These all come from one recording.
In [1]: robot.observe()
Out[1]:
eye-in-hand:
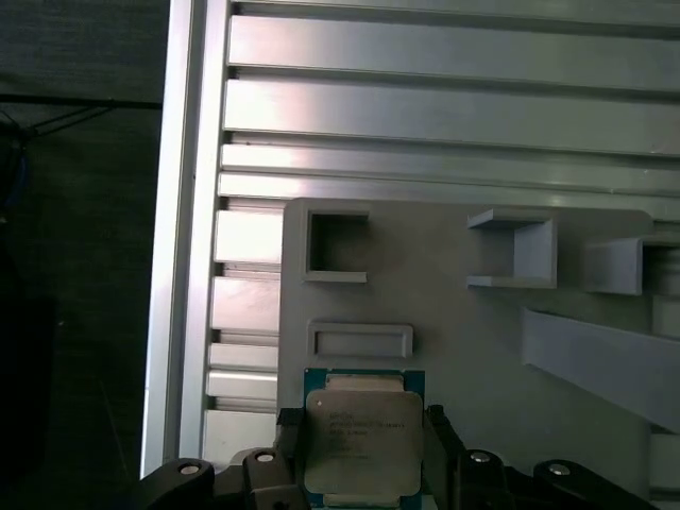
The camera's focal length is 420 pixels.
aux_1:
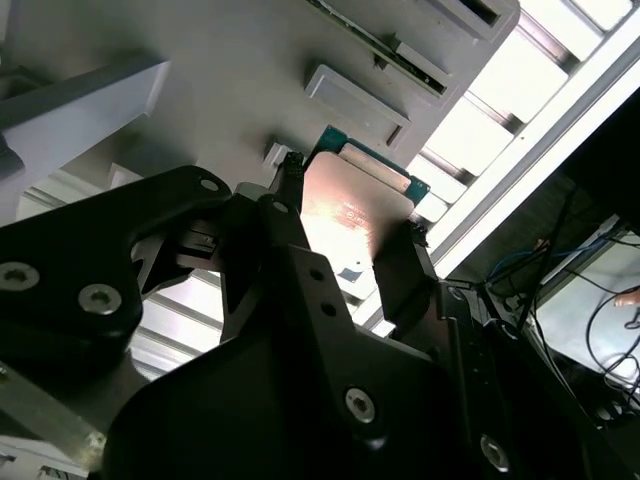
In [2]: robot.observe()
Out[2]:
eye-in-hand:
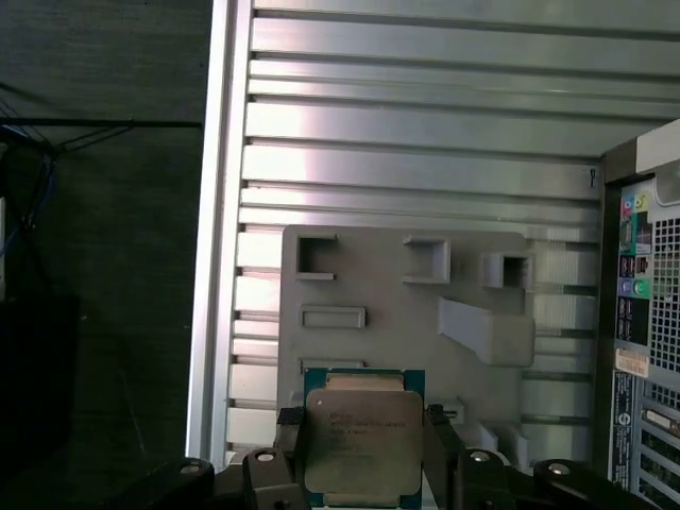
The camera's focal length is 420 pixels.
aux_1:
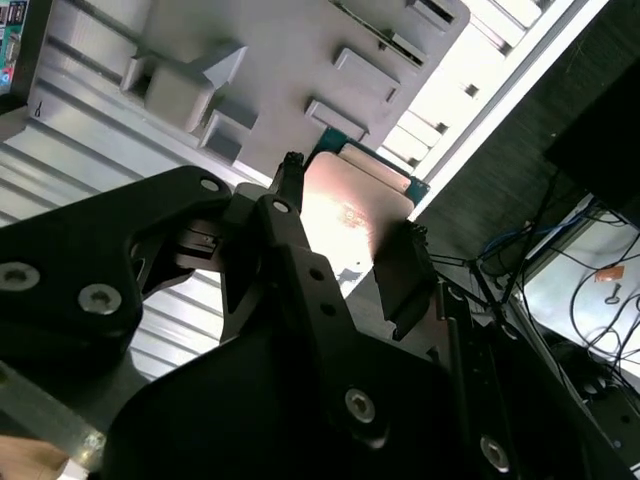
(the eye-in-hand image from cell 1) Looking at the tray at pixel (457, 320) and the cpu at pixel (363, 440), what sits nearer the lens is the cpu.
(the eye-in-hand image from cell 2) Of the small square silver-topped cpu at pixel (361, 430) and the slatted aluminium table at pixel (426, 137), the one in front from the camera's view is the small square silver-topped cpu.
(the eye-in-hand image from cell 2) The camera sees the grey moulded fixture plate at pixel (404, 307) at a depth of 0.38 meters.
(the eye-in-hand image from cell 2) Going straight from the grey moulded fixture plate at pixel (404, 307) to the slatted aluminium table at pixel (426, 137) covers 0.16 meters.
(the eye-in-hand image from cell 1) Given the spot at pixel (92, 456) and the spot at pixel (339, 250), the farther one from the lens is the spot at pixel (92, 456).
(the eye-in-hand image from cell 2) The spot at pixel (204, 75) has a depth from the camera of 1.25 meters.
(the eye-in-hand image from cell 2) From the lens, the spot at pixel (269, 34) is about 0.39 meters away.
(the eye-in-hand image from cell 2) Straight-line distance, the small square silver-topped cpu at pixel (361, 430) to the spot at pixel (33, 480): 1.50 meters.
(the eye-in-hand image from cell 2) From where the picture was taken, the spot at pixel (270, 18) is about 0.39 meters away.
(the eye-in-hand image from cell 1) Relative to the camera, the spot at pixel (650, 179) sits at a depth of 0.25 meters.
